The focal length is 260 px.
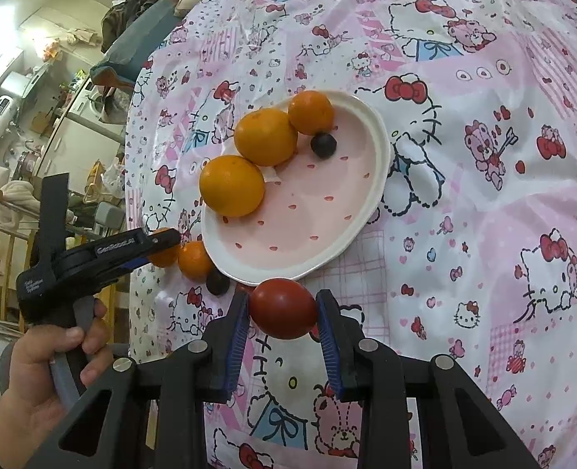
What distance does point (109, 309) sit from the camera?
3.850 ft

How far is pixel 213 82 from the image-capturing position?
1.228 feet

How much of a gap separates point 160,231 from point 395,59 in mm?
304

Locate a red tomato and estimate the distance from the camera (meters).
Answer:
[283, 308], 0.110 meters

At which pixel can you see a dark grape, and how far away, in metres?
(217, 283), 0.244 metres

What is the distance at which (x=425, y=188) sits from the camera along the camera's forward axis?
0.531 feet

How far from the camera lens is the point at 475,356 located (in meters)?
0.11

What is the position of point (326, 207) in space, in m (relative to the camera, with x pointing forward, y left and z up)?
(0.213, -0.031, 0.023)

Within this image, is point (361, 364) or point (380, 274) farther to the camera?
point (380, 274)

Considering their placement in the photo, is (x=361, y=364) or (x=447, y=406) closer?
(x=447, y=406)

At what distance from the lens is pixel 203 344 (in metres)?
0.08

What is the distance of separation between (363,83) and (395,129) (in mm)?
70

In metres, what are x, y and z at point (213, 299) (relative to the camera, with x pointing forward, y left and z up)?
(0.252, 0.077, -0.067)

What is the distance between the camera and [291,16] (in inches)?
12.19

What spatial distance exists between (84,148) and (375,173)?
2727 mm

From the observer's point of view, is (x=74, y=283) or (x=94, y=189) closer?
(x=74, y=283)

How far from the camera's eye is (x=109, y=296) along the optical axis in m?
1.20

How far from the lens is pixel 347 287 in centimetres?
18.1

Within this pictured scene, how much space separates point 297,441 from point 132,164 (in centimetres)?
52.3
